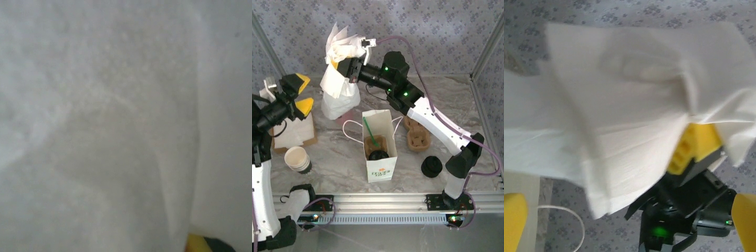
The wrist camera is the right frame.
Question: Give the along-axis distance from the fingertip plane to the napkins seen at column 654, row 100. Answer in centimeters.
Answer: 8.2 centimeters

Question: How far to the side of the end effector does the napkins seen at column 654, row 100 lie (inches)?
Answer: 0.8 inches to the right

